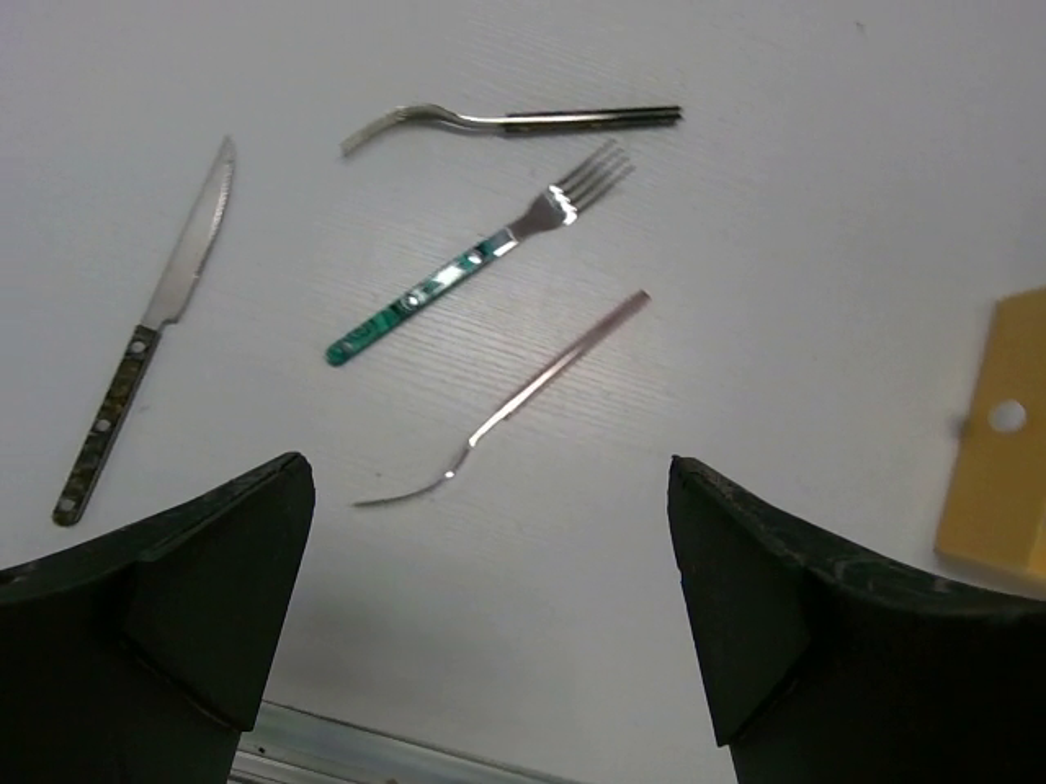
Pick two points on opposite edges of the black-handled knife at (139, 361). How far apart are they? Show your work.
Real span: about 22.8 cm
Edge pixels: (63, 524), (235, 158)
Span in pixels = sqrt((235 - 63)^2 + (524 - 158)^2) = 404 px
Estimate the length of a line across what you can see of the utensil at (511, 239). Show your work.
Real span: about 22.1 cm
Edge pixels: (340, 365), (625, 156)
Span in pixels = sqrt((625 - 340)^2 + (365 - 156)^2) = 353 px
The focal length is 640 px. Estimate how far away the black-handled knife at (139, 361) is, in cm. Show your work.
Distance from the camera = focal length * real span / span in pixels = 640 * 22.8 / 404 = 36.1 cm
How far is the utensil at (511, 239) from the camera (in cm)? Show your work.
Distance from the camera = focal length * real span / span in pixels = 640 * 22.1 / 353 = 40.1 cm
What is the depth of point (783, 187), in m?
0.423
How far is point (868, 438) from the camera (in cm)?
42.0
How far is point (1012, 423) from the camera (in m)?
0.395
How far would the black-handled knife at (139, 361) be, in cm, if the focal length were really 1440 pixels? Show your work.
Distance from the camera = focal length * real span / span in pixels = 1440 * 22.8 / 404 = 81.3 cm
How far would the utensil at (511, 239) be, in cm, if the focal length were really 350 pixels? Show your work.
Distance from the camera = focal length * real span / span in pixels = 350 * 22.1 / 353 = 21.9 cm
